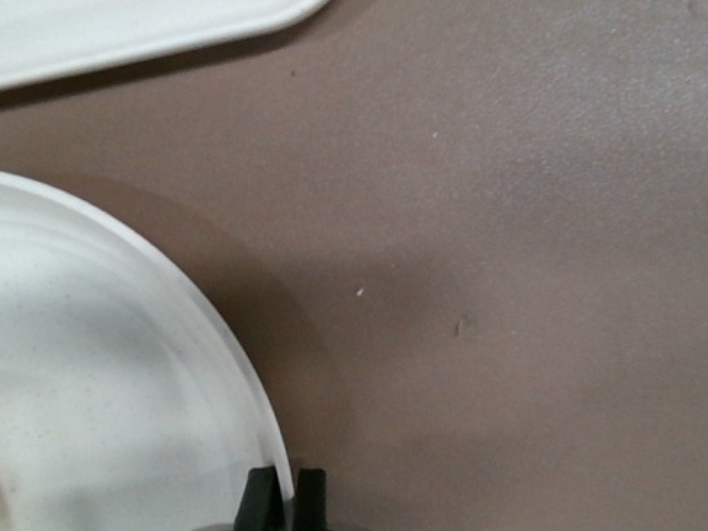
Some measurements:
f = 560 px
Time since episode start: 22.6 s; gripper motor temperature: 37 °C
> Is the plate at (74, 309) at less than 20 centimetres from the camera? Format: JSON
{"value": true}
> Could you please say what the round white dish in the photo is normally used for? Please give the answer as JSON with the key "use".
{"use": "holding or serving food"}
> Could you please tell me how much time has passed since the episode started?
The episode started 22.6 seconds ago.
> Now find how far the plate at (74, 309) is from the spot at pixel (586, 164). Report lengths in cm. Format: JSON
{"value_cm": 15.1}
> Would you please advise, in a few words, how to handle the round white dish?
Grip the rim gently, keeping it level.
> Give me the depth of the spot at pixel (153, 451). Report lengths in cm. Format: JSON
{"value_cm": 16.8}
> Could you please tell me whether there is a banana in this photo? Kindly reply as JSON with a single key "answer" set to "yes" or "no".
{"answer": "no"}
